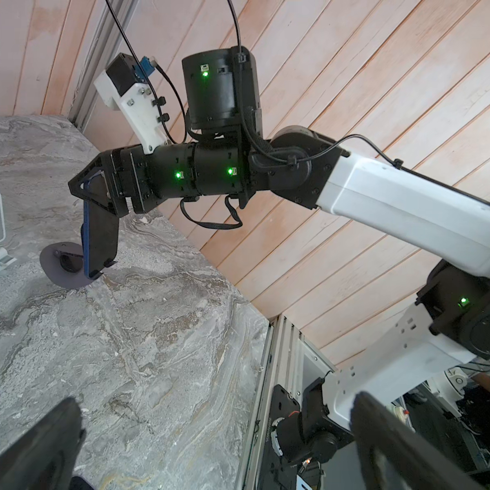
Prompt: Do you know how far the fingertips are from the phone at pixel [99, 237]?
[a] 1238 mm [b] 164 mm [c] 322 mm [d] 631 mm
Response: [c]

